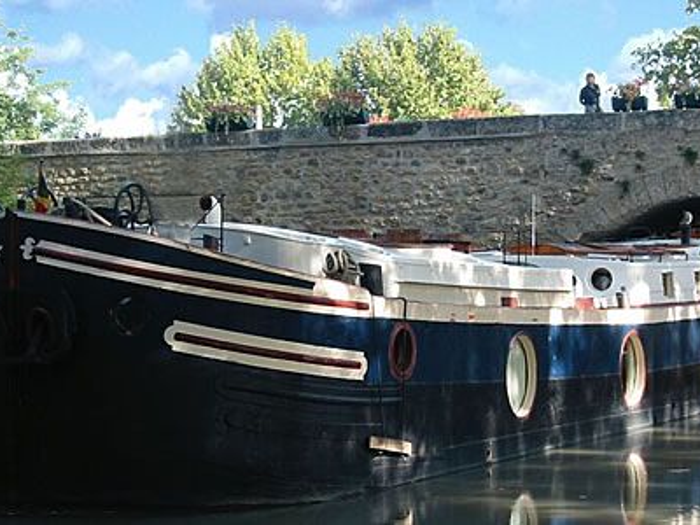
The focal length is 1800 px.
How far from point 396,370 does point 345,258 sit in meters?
0.69

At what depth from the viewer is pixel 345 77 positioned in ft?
170

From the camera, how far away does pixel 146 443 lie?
8.58 meters

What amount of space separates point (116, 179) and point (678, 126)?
6929mm

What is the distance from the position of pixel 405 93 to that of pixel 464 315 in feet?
133

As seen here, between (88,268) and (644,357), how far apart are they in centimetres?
554

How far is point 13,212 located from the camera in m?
8.48

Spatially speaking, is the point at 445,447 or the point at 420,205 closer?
the point at 445,447

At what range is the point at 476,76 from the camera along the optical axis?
52.6m

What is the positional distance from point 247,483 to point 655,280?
5.33 meters

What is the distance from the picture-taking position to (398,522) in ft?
28.5

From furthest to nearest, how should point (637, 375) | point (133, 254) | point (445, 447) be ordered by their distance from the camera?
point (637, 375) > point (445, 447) > point (133, 254)

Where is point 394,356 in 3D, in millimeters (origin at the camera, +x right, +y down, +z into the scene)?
(236, 494, 9521)

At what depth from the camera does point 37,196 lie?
29.6ft

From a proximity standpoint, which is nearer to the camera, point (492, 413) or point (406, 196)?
point (492, 413)

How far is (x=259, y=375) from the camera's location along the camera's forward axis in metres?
8.67

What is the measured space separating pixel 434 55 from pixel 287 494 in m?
44.0

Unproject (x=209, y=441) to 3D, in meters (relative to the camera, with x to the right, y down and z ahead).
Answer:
(-0.67, 0.85, 8.59)

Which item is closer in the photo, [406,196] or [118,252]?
[118,252]

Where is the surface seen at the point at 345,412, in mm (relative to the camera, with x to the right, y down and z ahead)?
(-22, 760, 9166)

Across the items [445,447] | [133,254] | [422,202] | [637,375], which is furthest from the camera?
[422,202]

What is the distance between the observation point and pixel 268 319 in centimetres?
866

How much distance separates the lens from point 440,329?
9.90m
